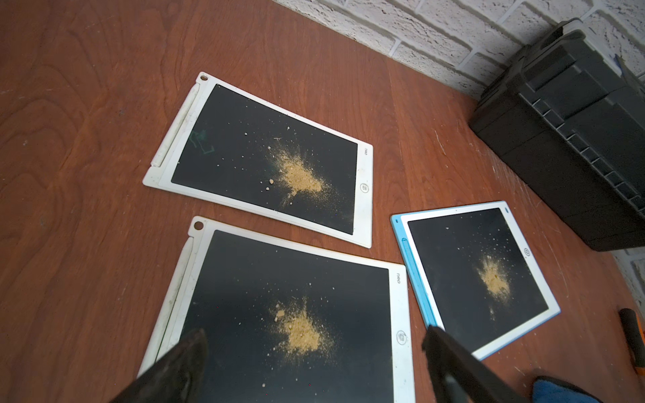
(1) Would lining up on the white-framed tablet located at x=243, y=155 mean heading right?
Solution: no
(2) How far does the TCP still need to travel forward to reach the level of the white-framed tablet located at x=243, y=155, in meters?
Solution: 0.197 meters
